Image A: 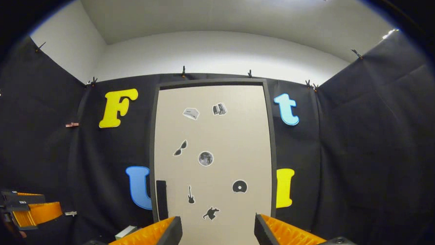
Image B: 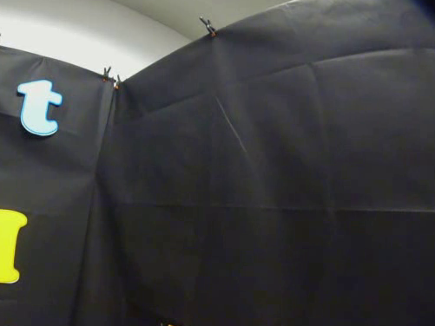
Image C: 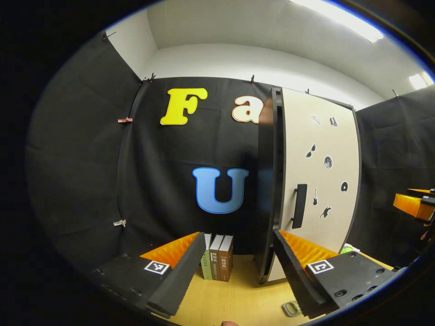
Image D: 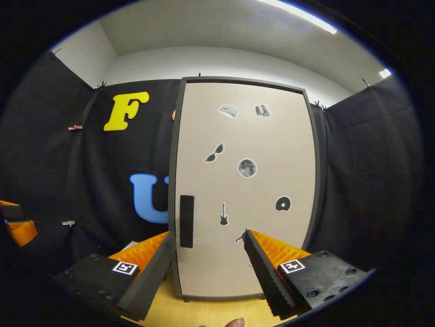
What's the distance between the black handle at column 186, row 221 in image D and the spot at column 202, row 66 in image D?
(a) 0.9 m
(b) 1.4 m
(b)
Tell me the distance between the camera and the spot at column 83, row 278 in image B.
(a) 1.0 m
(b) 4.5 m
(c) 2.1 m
(a)
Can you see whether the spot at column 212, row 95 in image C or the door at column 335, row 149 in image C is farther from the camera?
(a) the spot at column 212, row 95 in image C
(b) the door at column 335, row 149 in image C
(a)
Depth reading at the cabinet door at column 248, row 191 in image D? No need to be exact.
0.3 m.
